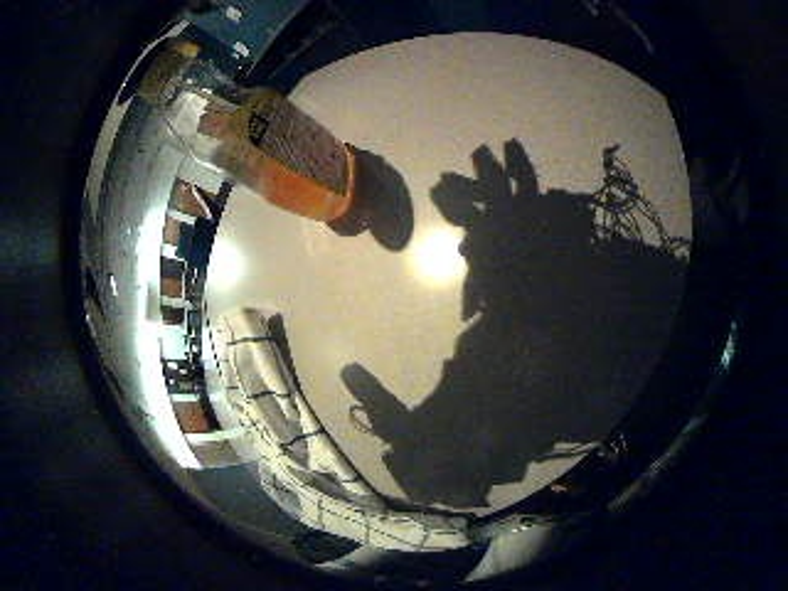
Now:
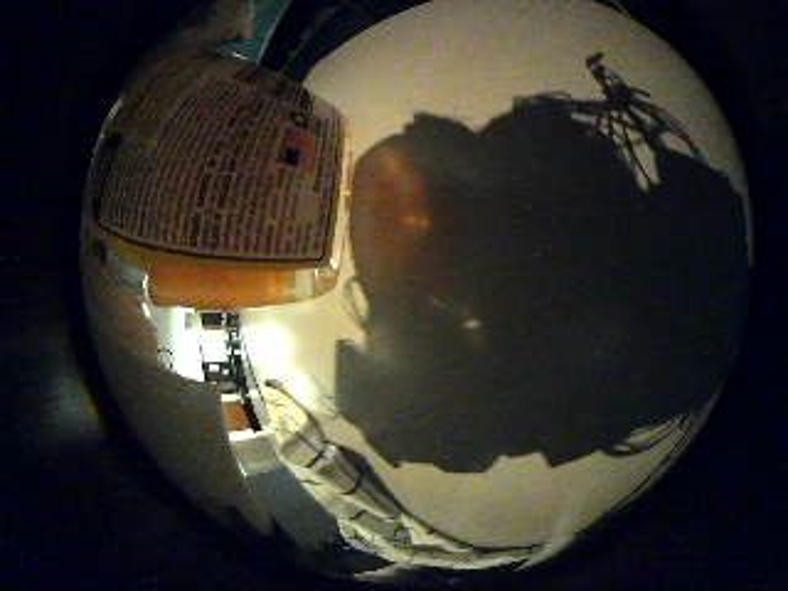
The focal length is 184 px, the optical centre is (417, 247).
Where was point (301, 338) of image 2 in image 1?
[264, 244]
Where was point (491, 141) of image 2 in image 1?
moved
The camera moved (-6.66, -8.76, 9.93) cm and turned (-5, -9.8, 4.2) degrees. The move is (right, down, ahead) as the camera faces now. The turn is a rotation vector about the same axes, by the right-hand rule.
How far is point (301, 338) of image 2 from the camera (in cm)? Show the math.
Match in image 1: (264, 244)
Lens distortion: too large to triangulate
Depth by eye ≈ 13.1 cm
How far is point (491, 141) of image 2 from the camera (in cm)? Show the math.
Match in image 1: it moved, so can't triangulate
Depth by eye ≈ 6.2 cm
